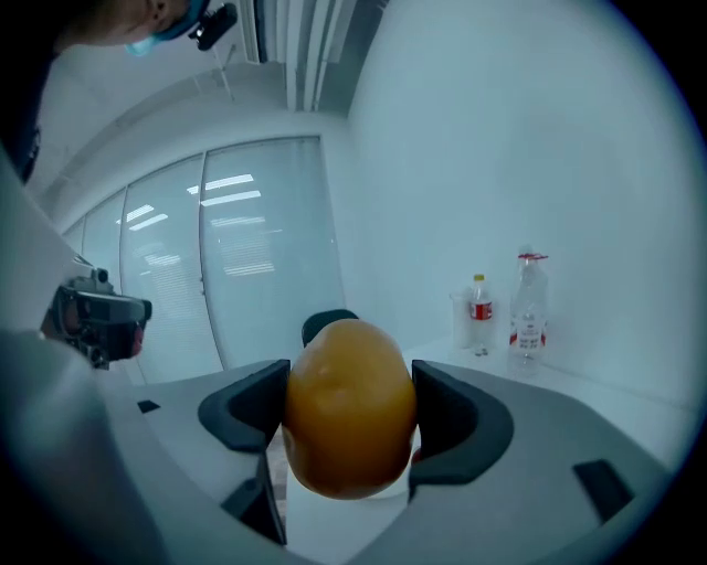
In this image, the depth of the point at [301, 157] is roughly 1.3 meters.
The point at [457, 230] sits 0.5 meters from the camera.
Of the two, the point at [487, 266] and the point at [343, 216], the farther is the point at [343, 216].
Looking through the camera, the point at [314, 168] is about 1.3 meters away.
